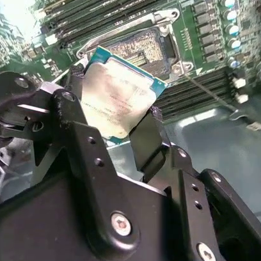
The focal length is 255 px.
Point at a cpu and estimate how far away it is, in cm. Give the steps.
Pixel: (119, 100)
Edges: (82, 80), (144, 115)
Size in pixels = sqrt((144 - 82)^2 + (115 - 80)^2) = 71 px
Physical size ≈ 4.2 cm
Distance = focal length * physical size / size in pixels = 255 * 4.2 / 71 = 15.1 cm
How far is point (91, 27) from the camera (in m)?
0.235
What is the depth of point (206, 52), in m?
0.241
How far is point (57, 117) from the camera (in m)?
0.099
